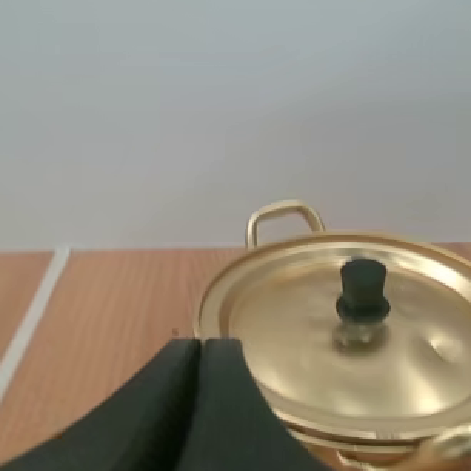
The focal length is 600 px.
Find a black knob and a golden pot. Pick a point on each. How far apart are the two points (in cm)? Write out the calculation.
Black knob: pixel (362, 302), depth ≈ 29.8 cm
Golden pot: pixel (390, 351), depth ≈ 28.2 cm
Offset in the image plane ≈ 2.3 cm
Depth offset = 29.8 - 28.2 = 1.6 cm
Distance = sqrt(offset in the image plane^2 + depth offset^2) = sqrt(2.3^2 + 1.6^2) = 2.8 cm
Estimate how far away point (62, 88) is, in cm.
45.4
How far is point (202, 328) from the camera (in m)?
0.302
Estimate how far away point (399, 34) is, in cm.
44.5
